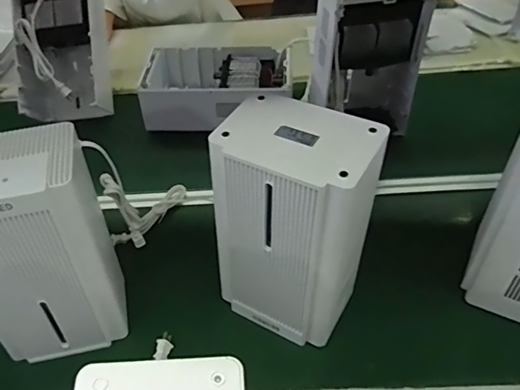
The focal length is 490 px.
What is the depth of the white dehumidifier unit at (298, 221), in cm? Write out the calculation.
Opposite edges: (298, 100), (300, 345)
Actual size ≈ 36.1 cm
Apparent size = √((300 - 298)² + (345 - 100)²) = 245 px
Distance from the camera = focal length × actual size / apparent size = 490 × 36.1 / 245 = 72.2 cm
